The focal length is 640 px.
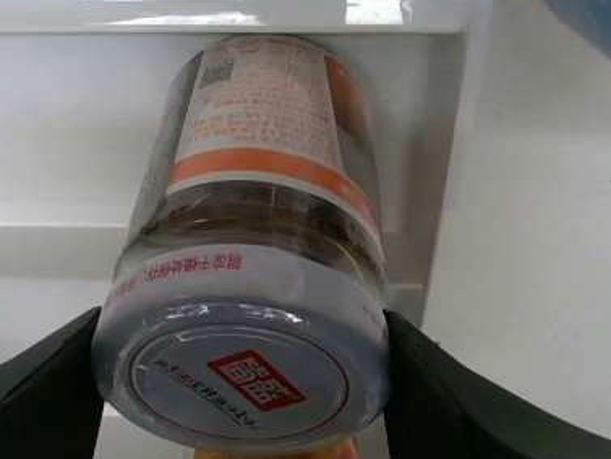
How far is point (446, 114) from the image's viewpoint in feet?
0.669

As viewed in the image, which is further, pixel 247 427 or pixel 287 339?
pixel 247 427

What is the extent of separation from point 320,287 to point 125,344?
37 millimetres

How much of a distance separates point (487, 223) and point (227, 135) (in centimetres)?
12.4

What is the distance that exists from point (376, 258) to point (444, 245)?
0.108 metres

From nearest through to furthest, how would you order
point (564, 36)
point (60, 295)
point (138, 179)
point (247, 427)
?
point (247, 427)
point (564, 36)
point (138, 179)
point (60, 295)

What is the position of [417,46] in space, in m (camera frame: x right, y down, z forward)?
(0.034, -0.055, 0.196)

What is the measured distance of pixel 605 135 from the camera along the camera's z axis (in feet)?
0.705

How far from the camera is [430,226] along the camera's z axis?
228mm

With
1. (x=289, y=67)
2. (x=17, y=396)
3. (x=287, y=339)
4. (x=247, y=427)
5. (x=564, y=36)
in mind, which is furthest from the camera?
(x=564, y=36)

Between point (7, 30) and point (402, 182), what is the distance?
0.444ft

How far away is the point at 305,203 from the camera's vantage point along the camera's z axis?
0.421 ft

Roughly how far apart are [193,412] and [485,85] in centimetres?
13.9

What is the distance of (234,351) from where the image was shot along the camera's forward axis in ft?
0.375

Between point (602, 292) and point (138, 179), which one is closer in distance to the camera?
point (138, 179)

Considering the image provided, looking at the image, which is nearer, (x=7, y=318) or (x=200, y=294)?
(x=200, y=294)

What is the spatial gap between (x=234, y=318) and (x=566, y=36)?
0.147 meters

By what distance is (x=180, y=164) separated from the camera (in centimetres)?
13.9

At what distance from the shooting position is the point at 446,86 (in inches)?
7.98

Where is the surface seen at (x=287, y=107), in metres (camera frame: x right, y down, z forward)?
(-0.004, -0.029, 0.154)

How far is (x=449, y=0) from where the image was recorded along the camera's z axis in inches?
7.39

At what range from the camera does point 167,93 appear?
0.202m

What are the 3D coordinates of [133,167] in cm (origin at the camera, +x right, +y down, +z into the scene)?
(-5.9, -2.1, 21.6)
